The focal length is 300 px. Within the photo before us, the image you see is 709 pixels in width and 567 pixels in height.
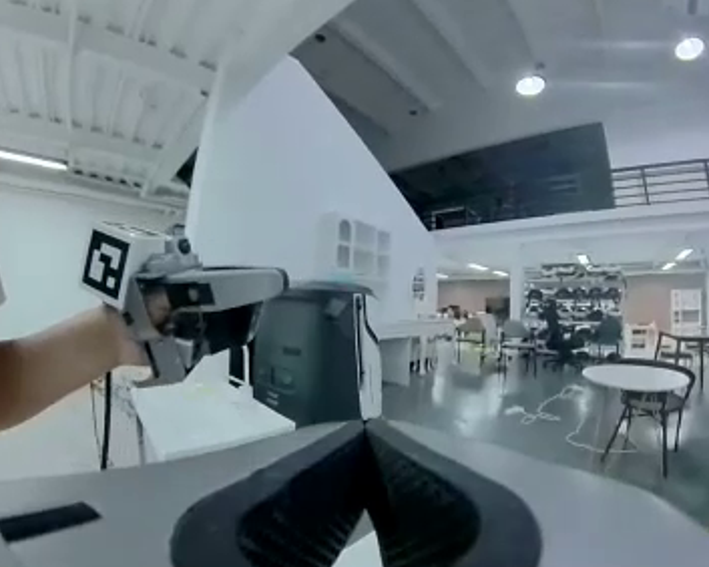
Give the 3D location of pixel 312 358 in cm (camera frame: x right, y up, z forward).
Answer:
(-21.1, -37.6, 148.6)

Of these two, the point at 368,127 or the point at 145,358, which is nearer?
the point at 145,358

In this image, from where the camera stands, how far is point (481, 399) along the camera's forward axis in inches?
115.17

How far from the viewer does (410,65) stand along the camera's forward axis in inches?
233.33

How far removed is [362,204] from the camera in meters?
3.710

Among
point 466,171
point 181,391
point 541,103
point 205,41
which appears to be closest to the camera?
point 181,391

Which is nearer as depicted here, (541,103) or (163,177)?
(163,177)

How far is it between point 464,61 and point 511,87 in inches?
50.84

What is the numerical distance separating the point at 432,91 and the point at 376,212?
198.59 inches

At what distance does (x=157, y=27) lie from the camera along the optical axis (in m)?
1.402

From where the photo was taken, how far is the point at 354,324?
1.672 m

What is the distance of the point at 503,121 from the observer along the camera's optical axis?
5962mm

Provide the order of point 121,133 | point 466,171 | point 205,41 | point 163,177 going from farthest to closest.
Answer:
1. point 466,171
2. point 163,177
3. point 121,133
4. point 205,41

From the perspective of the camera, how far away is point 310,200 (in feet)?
10.047

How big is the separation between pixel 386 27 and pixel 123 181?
18.327 feet

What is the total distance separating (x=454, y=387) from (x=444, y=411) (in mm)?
870

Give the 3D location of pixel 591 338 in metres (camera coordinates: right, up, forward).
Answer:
(4.170, -1.019, 4.452)

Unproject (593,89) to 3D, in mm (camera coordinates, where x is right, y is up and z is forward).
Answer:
(4967, 4043, 4552)

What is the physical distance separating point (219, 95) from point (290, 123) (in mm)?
1419

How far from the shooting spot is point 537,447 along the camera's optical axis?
1771mm

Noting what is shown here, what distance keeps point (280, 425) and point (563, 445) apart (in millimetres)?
1967

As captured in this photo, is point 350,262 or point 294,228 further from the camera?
point 350,262

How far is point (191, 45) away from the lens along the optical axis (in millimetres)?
1608
